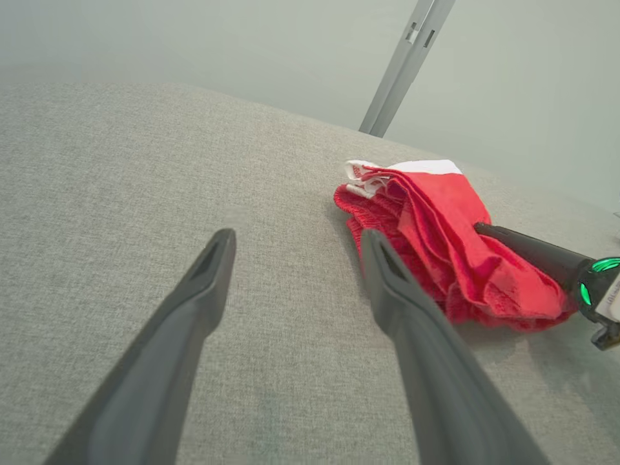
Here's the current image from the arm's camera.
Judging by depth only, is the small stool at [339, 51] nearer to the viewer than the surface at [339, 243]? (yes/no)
I don't see a small stool.
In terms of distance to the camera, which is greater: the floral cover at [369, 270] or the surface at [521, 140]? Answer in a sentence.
I don't see the floral cover anywhere in the frame.
